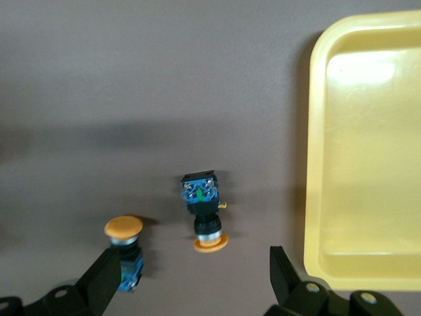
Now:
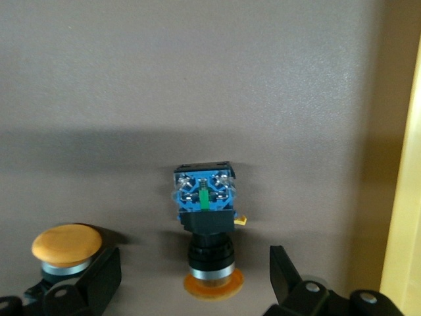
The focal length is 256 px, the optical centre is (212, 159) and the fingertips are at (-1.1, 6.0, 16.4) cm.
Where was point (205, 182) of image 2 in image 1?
[199, 185]
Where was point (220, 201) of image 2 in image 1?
[209, 195]
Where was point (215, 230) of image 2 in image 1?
[207, 212]
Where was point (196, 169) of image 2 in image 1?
[193, 179]
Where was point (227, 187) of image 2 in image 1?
[211, 187]
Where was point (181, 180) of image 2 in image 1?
[185, 186]
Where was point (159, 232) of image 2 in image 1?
[175, 215]
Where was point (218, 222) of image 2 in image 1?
[209, 208]
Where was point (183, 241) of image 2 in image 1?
[191, 219]
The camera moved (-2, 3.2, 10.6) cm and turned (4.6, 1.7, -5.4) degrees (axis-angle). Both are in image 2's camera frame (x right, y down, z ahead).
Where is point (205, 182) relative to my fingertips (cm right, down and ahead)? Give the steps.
In image 1: (199, 185)
Lens distortion: small
With the camera's turn undone = (199, 185) rotated by (-4.6, -1.7, 5.4) degrees = (188, 204)
Shift in y = 204 − 182 = 22 px
Pixels from centre = 204 − 159 = 45 px
Depth = (focal length × move down − pixels from centre × move ahead) / shift = (256 × 3.2 − 45 × 10.6) / 22 = (819.2 − 477) / 22 = 342.2 / 22 = 15.6 cm
Right of the camera = (x − centre x) × depth / focal length = (205 − 212) × 15.6 / 256 = -0.4 cm
Down from the camera = (y − centre y) × depth / focal length = (182 − 159) × 15.6 / 256 = 1.4 cm
From the fingertips = (right, down, depth) − fingertips = (-0.4, 1.4, 15.6) − (-1.1, 6.0, 16.4) = (0.7, -4.6, -0.8) cm
Between the fingers? no
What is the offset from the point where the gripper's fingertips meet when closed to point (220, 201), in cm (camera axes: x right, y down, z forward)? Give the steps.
In image 1: (209, 195)
Lens distortion: small
With the camera's turn undone = (209, 195) rotated by (-4.6, -1.7, 5.4) degrees = (197, 215)
Shift in x = 197 − 220 = -23 px
Pixels from centre = 197 − 212 = -15 px
Depth = (focal length × move right − pixels from centre × move ahead) / shift = (256 × (-2) − (-15) × 10.6) / (-23) = (-512 − (-159)) / (-23) = -353 / (-23) = 15.3 cm
Right of the camera = (x − centre x) × depth / focal length = (220 − 212) × 15.3 / 256 = 0.5 cm
Down from the camera = (y − centre y) × depth / focal length = (201 − 159) × 15.3 / 256 = 2.5 cm
From the fingertips = (right, down, depth) − fingertips = (0.5, 2.5, 15.3) − (-1.1, 6.0, 16.4) = (1.6, -3.5, -1.1) cm
Between the fingers? no
